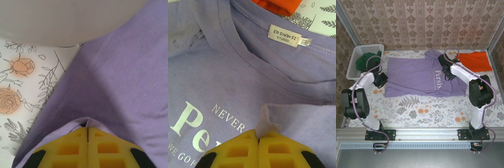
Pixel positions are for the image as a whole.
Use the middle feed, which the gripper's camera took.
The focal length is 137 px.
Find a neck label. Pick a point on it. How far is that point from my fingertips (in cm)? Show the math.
Where the fingertips would meet: at (258, 135), depth ≈ 9.3 cm
Neck label: at (285, 35), depth ≈ 17.6 cm
Ahead = object depth − fingertip depth = 17.6 − 9.3 = 8.3 cm
Right of the fingertips ≈ 3.6 cm
Down from the fingertips ≈ -9.8 cm
Straight-line distance = √(ahead² + right² + down²) = √(8.3² + 3.6² + (-9.8)²) = 13.3 cm
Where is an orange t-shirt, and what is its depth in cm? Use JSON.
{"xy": [278, 5], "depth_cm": 16.0}
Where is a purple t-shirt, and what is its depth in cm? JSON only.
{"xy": [213, 77], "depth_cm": 19.0}
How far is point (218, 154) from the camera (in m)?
0.061
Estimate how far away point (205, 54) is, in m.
0.193
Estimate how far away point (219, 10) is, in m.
0.192
